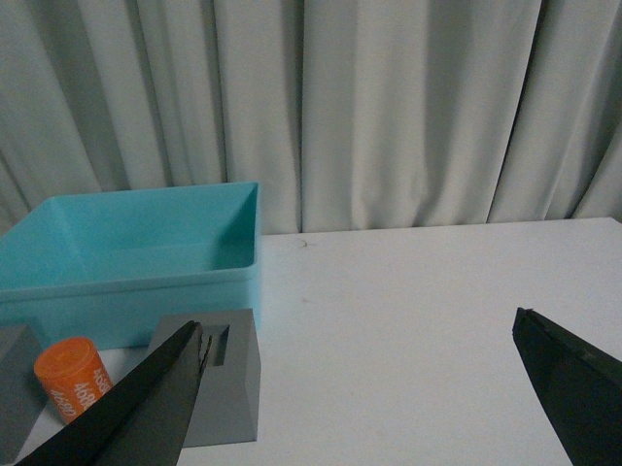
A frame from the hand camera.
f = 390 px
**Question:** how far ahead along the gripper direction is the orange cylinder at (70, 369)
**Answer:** 5.8 inches from the fingertips.

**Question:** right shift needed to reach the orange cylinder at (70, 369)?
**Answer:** no

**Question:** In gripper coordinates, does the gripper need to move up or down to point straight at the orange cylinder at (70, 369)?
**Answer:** The gripper should go down.

